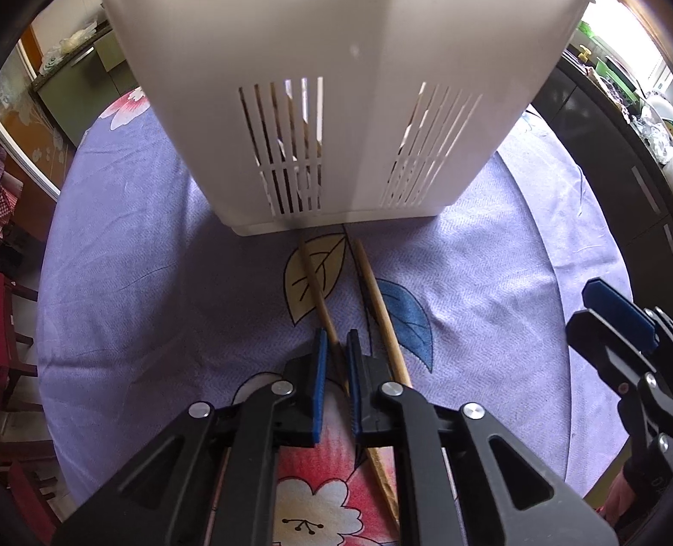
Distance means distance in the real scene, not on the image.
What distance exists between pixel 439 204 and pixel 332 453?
14.4cm

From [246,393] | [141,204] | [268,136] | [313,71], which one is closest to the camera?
[313,71]

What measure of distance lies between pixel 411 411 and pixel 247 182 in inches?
3.96

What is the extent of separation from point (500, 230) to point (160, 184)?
24.5 cm

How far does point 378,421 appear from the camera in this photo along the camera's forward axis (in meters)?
0.07

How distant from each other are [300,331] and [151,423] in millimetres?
106

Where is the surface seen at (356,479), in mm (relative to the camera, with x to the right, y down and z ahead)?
(10, 106, 104)

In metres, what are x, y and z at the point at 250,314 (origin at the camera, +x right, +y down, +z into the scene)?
(-0.044, 0.021, 0.129)

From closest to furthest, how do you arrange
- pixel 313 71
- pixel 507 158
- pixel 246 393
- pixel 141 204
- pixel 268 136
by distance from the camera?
pixel 313 71
pixel 268 136
pixel 246 393
pixel 141 204
pixel 507 158

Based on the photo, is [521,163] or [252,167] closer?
[252,167]

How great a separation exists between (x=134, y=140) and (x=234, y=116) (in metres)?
0.21

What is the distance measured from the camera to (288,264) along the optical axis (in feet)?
0.46

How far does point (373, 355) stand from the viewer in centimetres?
12.6

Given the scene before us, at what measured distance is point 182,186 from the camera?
15.2 cm

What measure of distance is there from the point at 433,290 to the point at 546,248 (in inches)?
4.43

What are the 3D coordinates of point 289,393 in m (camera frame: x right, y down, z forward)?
(-0.015, 0.038, 0.076)

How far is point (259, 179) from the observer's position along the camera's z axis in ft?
0.32

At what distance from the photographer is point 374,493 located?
0.332 ft

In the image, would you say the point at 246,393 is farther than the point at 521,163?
No

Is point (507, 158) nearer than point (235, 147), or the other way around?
point (235, 147)

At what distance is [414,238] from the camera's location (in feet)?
0.48

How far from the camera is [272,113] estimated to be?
0.07 meters

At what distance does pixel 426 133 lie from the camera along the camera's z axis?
0.269ft
